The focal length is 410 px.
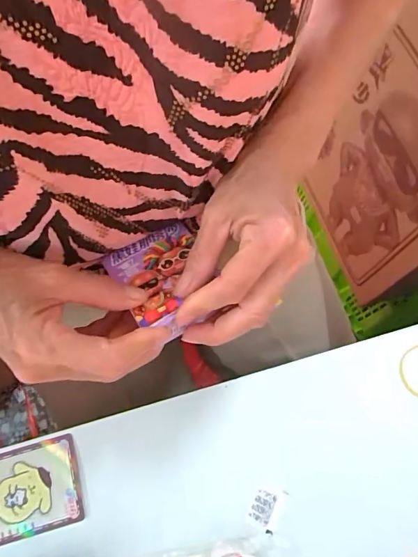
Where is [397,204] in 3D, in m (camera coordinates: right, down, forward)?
(0.289, -0.114, 0.635)

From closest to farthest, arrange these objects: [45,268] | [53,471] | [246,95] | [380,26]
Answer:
[246,95] → [45,268] → [380,26] → [53,471]

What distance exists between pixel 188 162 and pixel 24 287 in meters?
0.118

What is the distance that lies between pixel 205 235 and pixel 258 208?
0.039 metres

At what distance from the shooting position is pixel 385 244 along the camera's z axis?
693 millimetres

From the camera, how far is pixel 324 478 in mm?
325

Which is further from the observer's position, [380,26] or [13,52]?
[380,26]

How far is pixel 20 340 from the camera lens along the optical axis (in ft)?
0.729

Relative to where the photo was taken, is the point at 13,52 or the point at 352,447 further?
the point at 352,447

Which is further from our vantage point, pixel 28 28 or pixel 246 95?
pixel 246 95

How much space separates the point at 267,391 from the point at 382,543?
5.34 inches

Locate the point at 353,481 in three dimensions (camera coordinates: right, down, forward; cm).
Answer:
(11.3, 15.9, 32.5)

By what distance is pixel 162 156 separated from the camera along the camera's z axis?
9.45 inches

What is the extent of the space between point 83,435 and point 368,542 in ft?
0.755

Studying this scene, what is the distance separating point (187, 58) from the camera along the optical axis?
7.53 inches

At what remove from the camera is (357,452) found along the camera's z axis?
33.2 centimetres

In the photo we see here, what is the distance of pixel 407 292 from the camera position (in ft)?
2.859

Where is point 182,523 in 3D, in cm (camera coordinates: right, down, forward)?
(-1.9, 18.0, 30.6)

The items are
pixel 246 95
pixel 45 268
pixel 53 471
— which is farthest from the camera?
pixel 53 471

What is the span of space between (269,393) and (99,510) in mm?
157

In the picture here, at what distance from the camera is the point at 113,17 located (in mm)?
176

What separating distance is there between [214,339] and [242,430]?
0.380ft

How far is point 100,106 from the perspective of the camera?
0.678 ft
